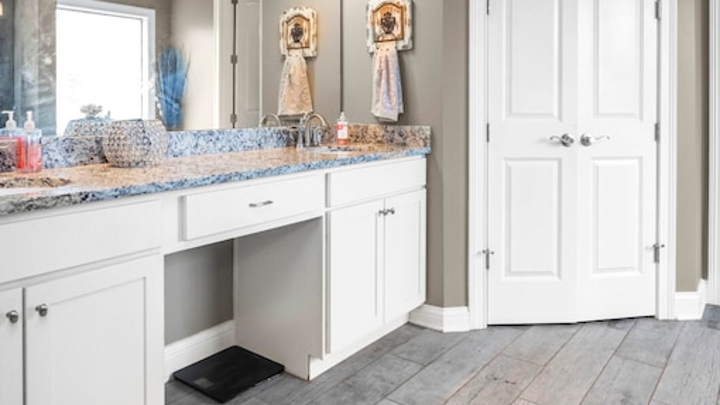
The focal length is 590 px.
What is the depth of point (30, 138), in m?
1.877
